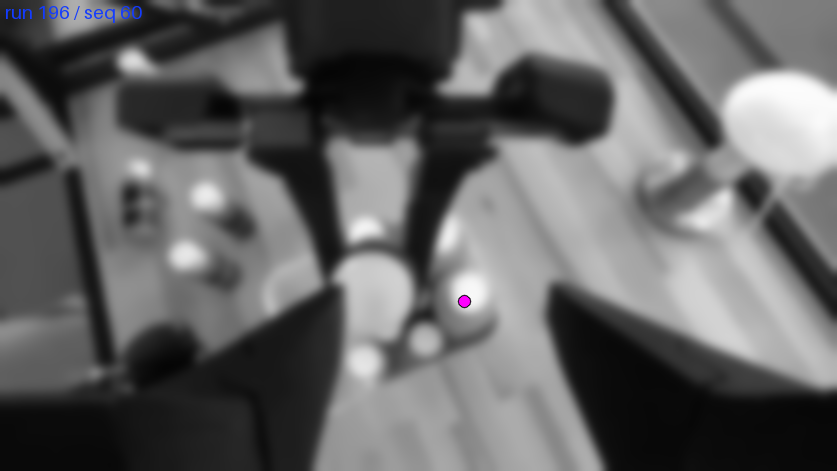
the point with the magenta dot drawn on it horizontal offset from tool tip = Right: 2.3 centimeters
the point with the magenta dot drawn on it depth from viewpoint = 30.1 centimeters
